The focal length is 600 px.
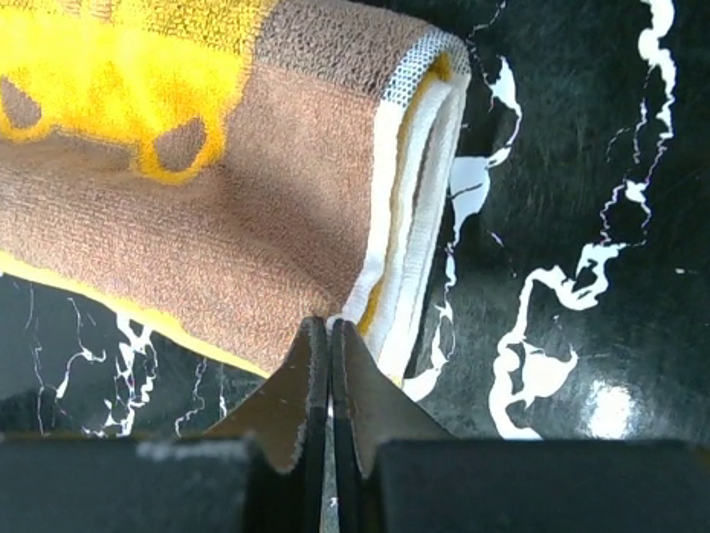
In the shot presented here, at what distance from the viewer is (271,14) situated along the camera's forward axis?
0.532 ft

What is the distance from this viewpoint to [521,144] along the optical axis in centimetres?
17.0

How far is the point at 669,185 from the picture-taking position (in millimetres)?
157

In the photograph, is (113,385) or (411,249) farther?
(113,385)

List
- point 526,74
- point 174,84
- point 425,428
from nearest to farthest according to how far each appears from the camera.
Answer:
1. point 425,428
2. point 526,74
3. point 174,84

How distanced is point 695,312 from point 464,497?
15.4 cm

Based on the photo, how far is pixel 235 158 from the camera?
0.18 m

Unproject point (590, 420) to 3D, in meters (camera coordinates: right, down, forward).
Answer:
(0.070, 0.046, 0.181)

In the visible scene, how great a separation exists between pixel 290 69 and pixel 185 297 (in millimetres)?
69

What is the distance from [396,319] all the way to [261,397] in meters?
0.09

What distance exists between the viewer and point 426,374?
202 mm

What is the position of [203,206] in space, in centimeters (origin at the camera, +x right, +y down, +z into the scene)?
(-4.5, -1.8, 17.5)

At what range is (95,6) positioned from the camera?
18.9cm

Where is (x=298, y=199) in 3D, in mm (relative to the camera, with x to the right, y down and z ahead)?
(-16, -19, 172)

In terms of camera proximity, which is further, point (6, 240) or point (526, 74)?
point (6, 240)

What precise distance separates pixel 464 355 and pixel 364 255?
5.7 centimetres

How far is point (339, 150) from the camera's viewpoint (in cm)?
15.8

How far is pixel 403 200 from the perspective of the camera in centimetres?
15.7

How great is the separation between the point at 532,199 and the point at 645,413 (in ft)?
0.23

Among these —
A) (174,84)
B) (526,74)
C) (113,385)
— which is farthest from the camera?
(113,385)

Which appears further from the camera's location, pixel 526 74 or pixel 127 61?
pixel 127 61

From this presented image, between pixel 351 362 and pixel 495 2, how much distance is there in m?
0.11

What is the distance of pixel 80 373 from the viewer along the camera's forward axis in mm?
285
